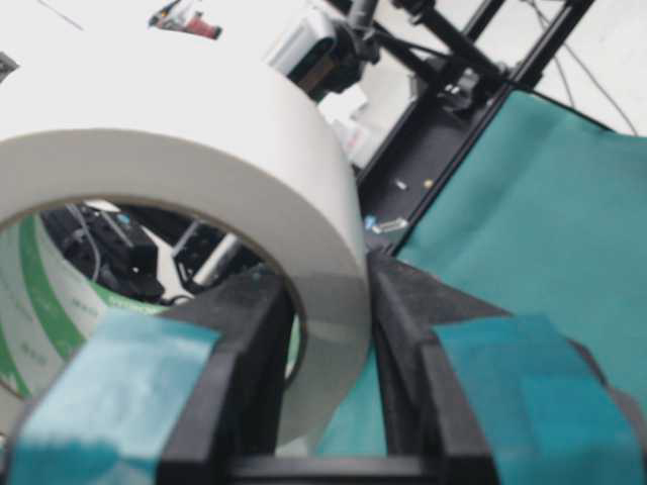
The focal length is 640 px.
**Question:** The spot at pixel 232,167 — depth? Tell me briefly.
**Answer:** Looks like 10.7 centimeters.

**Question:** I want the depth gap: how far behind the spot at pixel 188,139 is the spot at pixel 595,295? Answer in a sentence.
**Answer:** Depth difference is 24.7 centimeters.

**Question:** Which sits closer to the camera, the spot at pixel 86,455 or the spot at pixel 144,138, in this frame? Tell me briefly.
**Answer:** Looks like the spot at pixel 86,455.

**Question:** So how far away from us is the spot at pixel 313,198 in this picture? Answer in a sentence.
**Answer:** The spot at pixel 313,198 sits about 11.5 centimeters away.

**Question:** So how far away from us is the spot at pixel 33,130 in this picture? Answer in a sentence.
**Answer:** The depth is 10.1 centimeters.

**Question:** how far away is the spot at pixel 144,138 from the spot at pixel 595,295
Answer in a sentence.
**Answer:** They're about 31.1 centimeters apart.

